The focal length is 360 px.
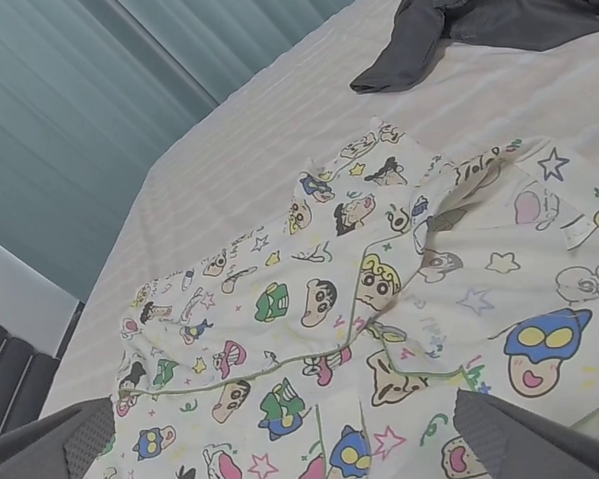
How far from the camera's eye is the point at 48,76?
133.8cm

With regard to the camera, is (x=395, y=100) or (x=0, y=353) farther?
(x=0, y=353)

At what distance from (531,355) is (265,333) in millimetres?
241

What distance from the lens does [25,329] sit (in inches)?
70.82

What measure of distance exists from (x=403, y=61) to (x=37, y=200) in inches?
79.86

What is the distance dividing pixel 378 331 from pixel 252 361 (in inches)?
5.37

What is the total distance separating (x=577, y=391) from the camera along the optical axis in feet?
0.512

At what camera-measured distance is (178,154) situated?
120.3 cm

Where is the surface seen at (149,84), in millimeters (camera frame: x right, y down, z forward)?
(-657, -680, 1438)

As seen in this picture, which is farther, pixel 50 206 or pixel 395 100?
pixel 50 206

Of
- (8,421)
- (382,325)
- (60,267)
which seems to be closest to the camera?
(382,325)

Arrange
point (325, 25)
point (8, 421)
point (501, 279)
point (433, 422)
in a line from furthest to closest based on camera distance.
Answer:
1. point (8, 421)
2. point (325, 25)
3. point (501, 279)
4. point (433, 422)

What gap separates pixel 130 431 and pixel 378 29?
855 mm

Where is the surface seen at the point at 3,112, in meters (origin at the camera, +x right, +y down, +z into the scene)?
(-1.442, -0.613, 1.382)

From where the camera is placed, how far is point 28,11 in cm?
113.2

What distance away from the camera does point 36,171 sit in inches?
63.74

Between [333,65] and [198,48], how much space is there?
0.884 meters

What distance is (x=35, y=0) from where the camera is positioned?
3.649ft

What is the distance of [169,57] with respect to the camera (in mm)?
1379

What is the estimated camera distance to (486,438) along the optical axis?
0.273 ft

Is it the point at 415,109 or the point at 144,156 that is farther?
the point at 144,156

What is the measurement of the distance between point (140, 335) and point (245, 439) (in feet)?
1.004

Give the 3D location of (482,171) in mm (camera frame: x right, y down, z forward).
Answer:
(143, -52, 265)
